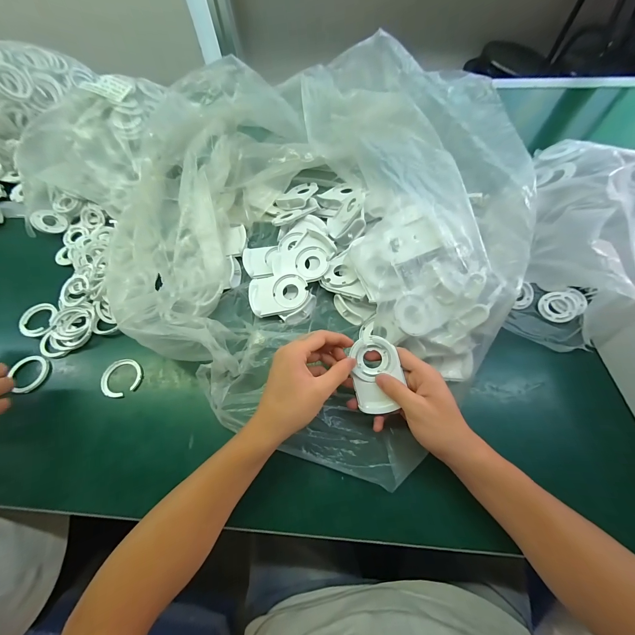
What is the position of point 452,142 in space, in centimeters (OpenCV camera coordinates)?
(21.1, -27.3, 44.0)

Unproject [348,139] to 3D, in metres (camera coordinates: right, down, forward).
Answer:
(0.059, -0.337, 0.534)

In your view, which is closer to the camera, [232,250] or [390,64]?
[232,250]

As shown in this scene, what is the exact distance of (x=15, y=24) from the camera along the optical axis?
1.111 meters

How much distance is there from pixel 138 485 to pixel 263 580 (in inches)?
10.13

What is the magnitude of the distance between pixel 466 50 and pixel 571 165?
1864mm

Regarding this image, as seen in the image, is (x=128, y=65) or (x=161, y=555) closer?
(x=161, y=555)

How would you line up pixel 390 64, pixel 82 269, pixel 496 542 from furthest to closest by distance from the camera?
pixel 390 64 > pixel 82 269 > pixel 496 542

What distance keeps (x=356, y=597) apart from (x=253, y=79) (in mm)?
782

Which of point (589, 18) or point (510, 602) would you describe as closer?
point (510, 602)

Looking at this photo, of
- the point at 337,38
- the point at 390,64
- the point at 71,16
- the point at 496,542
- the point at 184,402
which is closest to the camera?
the point at 496,542

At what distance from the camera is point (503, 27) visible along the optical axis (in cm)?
142.5

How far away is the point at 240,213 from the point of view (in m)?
0.486

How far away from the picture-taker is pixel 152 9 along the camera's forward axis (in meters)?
1.335

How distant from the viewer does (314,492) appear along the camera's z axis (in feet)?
1.079

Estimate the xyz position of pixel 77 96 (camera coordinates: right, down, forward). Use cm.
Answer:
(-40.6, -37.5, 47.8)

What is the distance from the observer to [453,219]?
1.171 ft

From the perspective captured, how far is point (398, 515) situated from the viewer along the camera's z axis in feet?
1.054

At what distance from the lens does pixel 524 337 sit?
0.384 m

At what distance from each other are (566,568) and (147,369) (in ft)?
1.630

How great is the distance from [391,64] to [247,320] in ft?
1.799

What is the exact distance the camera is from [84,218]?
0.519 metres

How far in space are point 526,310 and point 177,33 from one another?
201.1 cm
